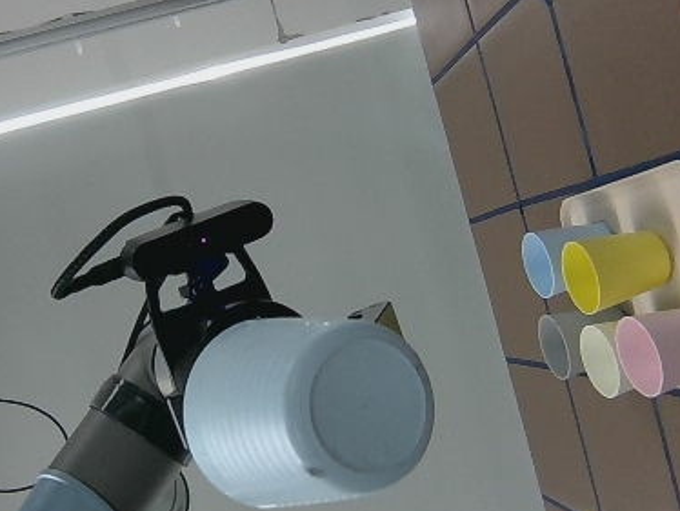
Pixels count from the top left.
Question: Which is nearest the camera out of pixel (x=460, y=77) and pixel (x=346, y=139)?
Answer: Pixel (x=460, y=77), by the look of it.

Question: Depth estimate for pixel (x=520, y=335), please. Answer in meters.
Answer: 1.35 metres from the camera.

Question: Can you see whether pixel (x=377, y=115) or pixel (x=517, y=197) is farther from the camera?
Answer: Pixel (x=377, y=115) is deeper.

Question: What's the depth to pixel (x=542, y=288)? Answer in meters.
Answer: It's 1.01 metres away.

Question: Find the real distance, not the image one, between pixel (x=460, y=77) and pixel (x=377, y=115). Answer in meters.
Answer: It comes to 1.18 metres.

